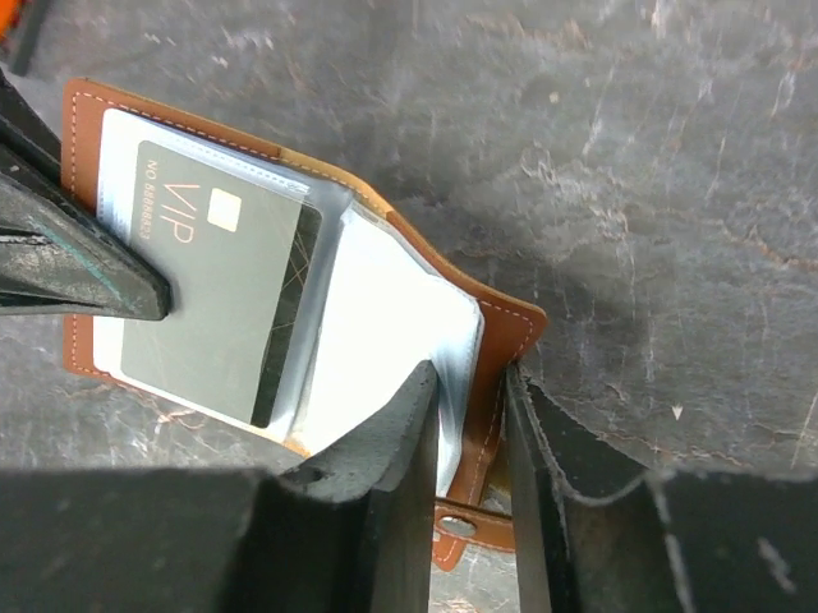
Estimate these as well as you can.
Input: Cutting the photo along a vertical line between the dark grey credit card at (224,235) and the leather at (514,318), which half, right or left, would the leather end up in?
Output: Right.
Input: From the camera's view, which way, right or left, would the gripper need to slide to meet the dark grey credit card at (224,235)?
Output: Left.
